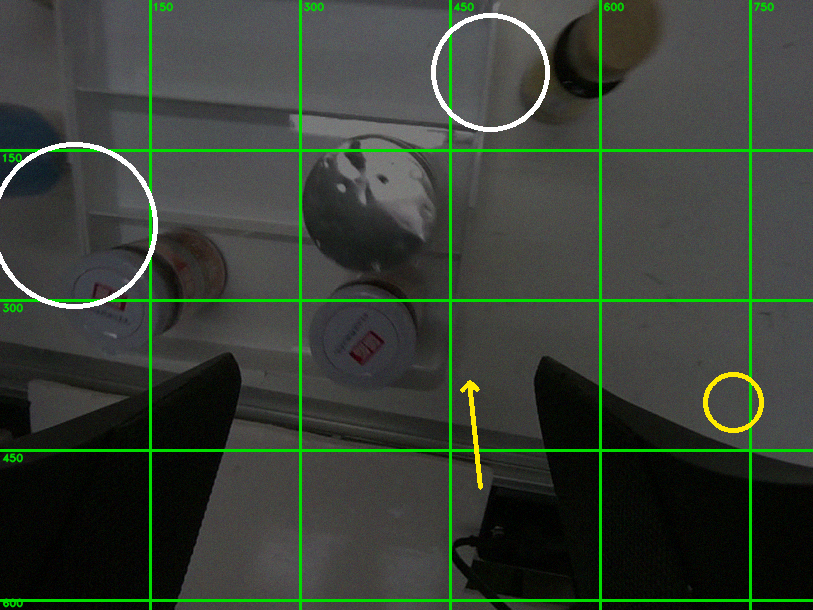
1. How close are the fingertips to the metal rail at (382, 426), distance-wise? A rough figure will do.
274mm
